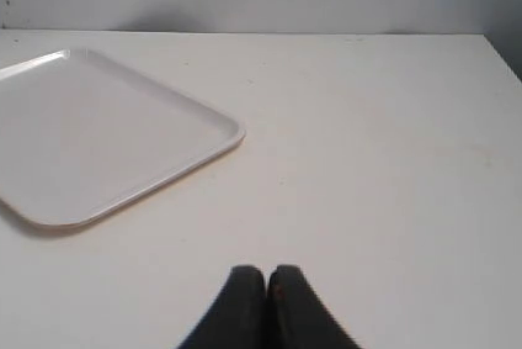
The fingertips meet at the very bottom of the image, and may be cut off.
### how far left-right is the tray seen at 67,132 relative to the hand
Report lengths in inches.
Left 6.3 inches

### How far in front of the end effector tip, along its axis, is the tray seen at 67,132, in inches?
15.7 inches

